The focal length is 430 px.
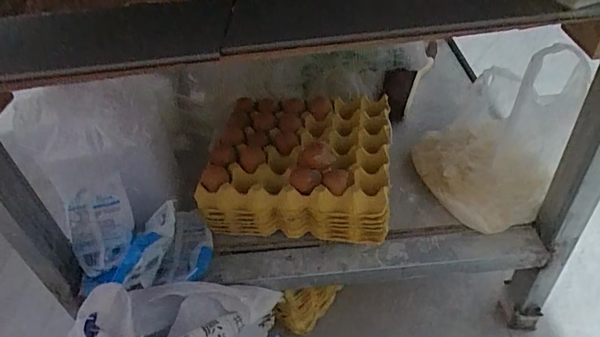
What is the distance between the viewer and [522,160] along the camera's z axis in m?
0.655

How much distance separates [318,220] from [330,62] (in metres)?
0.413

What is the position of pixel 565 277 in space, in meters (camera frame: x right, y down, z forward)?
(0.539, 0.222, 0.868)

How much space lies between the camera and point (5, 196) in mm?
553

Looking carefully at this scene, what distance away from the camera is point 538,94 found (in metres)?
0.619

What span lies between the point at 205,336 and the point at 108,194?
0.895 ft

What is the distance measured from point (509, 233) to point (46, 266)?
71.1cm

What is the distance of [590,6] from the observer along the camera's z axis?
0.392 meters

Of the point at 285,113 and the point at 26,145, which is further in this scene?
the point at 285,113

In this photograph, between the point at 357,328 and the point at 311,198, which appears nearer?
the point at 311,198

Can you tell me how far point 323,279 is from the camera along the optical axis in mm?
685

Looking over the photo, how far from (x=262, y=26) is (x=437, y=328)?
27.69 inches

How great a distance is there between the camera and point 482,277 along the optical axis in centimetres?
88.4

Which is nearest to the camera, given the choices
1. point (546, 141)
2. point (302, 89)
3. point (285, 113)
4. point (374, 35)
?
point (374, 35)

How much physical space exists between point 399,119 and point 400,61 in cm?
12.8

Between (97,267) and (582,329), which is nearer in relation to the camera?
(97,267)

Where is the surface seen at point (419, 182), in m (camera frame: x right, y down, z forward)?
(0.215, 0.025, 0.774)

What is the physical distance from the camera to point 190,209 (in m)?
0.761

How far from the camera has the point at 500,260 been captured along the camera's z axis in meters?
0.671

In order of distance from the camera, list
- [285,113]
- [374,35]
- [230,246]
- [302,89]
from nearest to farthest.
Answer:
[374,35] < [230,246] < [285,113] < [302,89]

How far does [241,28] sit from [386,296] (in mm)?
682

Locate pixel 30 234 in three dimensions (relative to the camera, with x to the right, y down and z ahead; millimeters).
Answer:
(-377, 92, 597)

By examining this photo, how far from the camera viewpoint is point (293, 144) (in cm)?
77.9
